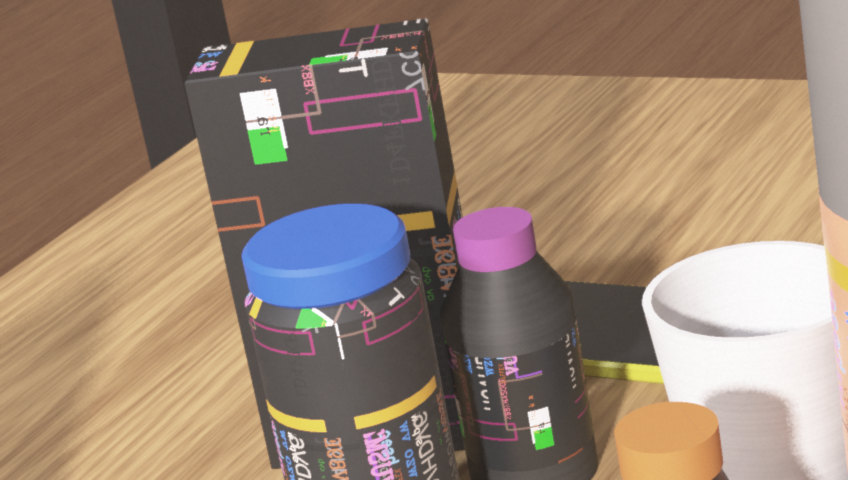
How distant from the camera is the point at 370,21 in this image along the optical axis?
3.67 meters

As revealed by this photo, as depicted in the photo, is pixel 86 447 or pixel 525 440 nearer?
pixel 525 440

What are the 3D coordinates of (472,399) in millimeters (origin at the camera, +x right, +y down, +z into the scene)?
(18, 61, 824)

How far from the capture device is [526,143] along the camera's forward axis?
1183 millimetres

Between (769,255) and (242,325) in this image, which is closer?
(769,255)

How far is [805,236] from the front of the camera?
39.93 inches

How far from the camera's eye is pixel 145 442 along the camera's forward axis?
936 mm

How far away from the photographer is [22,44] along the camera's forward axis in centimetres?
389.3

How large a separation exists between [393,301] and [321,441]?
0.06 m

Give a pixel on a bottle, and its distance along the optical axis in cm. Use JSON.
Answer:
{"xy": [515, 355], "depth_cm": 80.9}

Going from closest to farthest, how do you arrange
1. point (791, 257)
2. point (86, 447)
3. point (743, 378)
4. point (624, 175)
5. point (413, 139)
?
point (743, 378)
point (791, 257)
point (413, 139)
point (86, 447)
point (624, 175)

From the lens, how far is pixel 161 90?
2741mm

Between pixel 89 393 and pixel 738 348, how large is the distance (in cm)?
37.8

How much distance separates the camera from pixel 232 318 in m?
1.04

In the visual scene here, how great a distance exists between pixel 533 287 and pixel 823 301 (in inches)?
4.26

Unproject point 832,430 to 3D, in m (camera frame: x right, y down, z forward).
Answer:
(0.139, 0.065, 0.736)

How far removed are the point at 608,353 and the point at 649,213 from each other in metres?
0.16

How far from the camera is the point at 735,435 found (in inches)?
28.91
